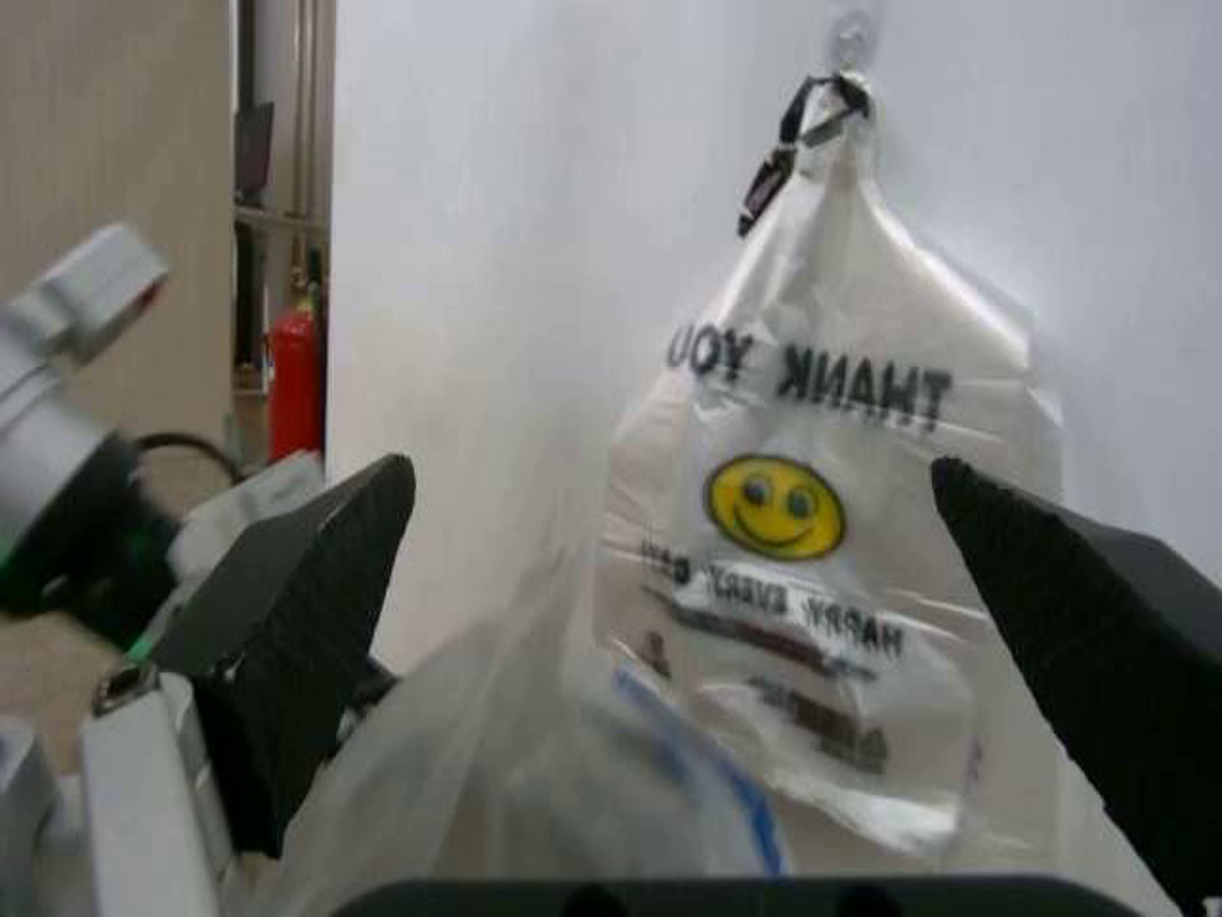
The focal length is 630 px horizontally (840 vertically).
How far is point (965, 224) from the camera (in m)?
0.429
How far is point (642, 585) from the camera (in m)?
0.546
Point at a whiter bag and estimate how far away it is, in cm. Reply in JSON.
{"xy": [783, 574], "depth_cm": 49.6}
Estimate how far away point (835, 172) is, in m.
0.461
